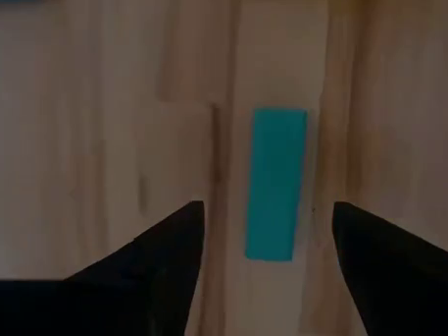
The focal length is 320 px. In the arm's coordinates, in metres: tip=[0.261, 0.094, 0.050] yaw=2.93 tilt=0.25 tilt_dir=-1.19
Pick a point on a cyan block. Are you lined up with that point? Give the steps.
Cyan block: pixel (275, 183)
Where the gripper would land: (276, 186)
Error right in the picture ≈ 0.000 m
Error up in the picture ≈ 0.002 m
Picture right, in the arm's axes = (cos(yaw), sin(yaw)) = (cos(2.93), sin(2.93)) = (-0.978, 0.210)
Picture up, in the arm's axes = (-sin(yaw), cos(yaw)) = (-0.210, -0.978)
Move = error right × picture right + error up × picture up = 0.000 × (-0.978, 0.210) + 0.002 × (-0.210, -0.978) = (0.000, -0.002) m
Target = tip + move = (0.261, 0.094) + (0.000, -0.002) = (0.261, 0.092) m
Length of the move = √(0.000² + (-0.002)²) = 0.002 m
Lined up (within 0.02 m)? 0.002 < 0.02, so yes
